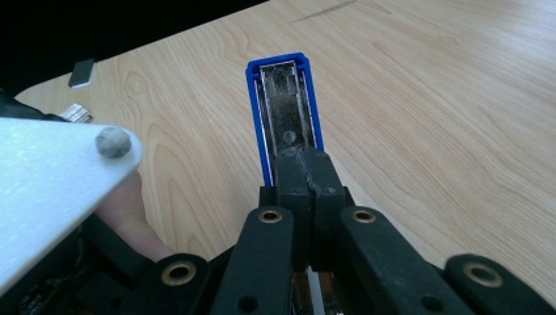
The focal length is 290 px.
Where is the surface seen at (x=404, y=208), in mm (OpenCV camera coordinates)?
(76, 30, 169)

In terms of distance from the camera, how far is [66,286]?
79 mm

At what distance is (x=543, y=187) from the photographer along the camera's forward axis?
16.6 cm

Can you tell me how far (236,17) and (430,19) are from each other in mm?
221

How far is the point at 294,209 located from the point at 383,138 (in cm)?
14.5

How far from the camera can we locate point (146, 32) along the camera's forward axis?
0.483 meters

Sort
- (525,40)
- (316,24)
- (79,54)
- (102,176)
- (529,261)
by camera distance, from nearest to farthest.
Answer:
1. (102,176)
2. (529,261)
3. (525,40)
4. (316,24)
5. (79,54)

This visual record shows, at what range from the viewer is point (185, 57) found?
310mm

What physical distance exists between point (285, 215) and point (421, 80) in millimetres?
217

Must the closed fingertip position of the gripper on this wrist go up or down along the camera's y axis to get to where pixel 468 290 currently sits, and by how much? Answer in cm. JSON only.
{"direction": "down", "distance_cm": 1.7}

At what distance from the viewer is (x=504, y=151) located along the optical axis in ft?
0.605

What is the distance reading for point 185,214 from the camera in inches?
7.31

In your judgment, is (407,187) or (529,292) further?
(407,187)

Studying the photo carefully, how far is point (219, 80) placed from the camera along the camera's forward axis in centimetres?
27.4

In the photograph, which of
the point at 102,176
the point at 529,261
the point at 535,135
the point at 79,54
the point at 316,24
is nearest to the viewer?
the point at 102,176

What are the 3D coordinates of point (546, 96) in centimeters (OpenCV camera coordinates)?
(20.0, -4.6, 21.0)

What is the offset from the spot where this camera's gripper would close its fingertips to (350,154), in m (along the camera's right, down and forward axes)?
(0.043, -0.011, 0.087)

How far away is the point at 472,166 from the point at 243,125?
164 millimetres

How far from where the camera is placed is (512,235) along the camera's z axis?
5.95 inches

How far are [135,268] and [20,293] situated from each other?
0.081ft

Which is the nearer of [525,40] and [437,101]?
[437,101]

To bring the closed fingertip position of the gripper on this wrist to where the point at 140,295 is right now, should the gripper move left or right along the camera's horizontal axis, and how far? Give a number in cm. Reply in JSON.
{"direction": "left", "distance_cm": 3.4}

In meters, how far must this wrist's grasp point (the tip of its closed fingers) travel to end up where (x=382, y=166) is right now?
0.099

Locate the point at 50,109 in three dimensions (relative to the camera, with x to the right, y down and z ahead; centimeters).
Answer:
(-22.4, -4.8, 28.0)

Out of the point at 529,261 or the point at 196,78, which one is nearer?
the point at 529,261

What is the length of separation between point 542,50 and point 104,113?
15.44 inches

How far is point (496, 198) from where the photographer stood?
0.541ft
